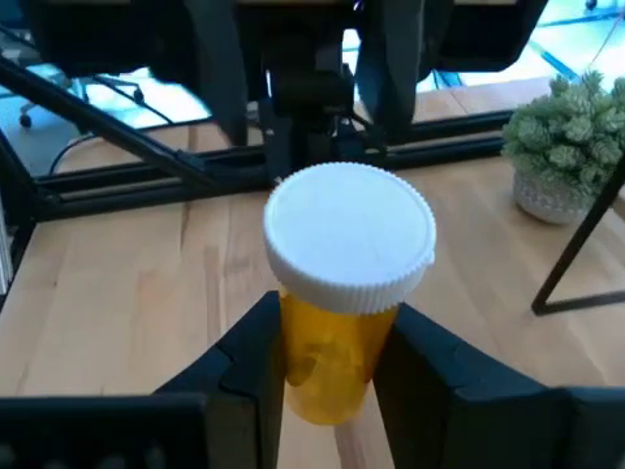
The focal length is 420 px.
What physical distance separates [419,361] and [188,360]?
343 millimetres

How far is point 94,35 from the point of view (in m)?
0.144

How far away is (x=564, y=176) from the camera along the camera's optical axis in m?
0.409

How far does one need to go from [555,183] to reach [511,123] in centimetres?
7.8

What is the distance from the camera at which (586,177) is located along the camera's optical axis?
397 mm

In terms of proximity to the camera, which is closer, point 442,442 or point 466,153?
point 442,442

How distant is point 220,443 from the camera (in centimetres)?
4.1

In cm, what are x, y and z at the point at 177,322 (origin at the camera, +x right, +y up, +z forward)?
(-13.1, -8.5, 40.2)

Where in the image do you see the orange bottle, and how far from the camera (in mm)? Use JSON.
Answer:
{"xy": [339, 331], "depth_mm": 72}

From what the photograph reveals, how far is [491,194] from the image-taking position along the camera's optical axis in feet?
1.684

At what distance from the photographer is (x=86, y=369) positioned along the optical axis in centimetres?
36.9

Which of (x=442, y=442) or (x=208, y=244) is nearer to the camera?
(x=442, y=442)

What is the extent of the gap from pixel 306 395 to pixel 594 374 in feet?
1.182

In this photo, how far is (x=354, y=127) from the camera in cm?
57.2

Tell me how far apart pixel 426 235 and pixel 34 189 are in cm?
54.7

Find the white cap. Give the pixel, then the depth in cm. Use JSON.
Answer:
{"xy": [349, 240], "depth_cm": 6.2}

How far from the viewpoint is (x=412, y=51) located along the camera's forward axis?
0.368ft

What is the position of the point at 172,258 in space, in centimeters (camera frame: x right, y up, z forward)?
(-15.6, -2.7, 46.1)

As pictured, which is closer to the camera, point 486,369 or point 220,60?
point 486,369
